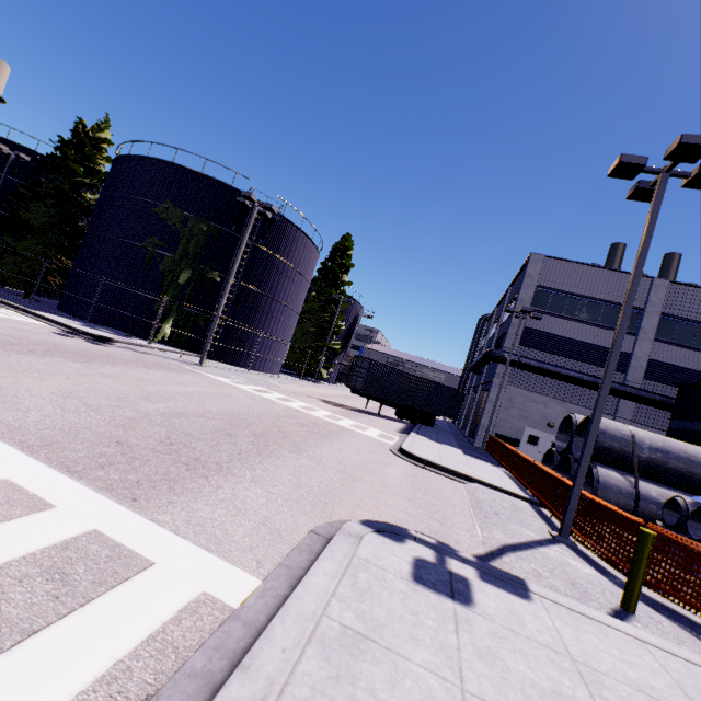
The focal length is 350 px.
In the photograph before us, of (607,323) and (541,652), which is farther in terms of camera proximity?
(607,323)

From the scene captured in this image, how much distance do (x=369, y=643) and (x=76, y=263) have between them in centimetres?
3212

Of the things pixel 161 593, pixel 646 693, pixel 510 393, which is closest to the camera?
pixel 161 593

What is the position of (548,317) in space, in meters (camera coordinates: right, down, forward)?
(14.48, -2.45, 25.67)

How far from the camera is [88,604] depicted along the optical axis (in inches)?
110

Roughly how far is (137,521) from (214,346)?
22.8m

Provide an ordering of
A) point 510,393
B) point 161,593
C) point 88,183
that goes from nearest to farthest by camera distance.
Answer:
point 161,593 → point 510,393 → point 88,183

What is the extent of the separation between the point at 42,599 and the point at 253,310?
999 inches

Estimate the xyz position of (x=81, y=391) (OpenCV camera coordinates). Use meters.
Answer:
(-6.37, 0.97, 8.30)

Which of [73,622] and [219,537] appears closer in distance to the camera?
[73,622]

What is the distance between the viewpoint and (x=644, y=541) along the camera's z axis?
5.78 metres

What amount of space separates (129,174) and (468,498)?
96.1 ft

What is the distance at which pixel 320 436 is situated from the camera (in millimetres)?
12102

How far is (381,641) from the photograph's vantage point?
10.1 ft

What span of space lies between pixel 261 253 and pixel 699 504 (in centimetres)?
2633

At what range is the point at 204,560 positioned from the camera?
3777 millimetres

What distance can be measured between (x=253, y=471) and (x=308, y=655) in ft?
14.5

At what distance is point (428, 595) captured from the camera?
13.2 feet

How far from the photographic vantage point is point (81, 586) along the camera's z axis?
9.66 feet

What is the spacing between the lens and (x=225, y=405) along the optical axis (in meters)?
12.0

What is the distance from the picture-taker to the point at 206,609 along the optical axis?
3.13m

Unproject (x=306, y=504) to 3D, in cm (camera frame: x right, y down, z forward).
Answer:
(-77, 267, 609)

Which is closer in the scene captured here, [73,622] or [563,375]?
[73,622]
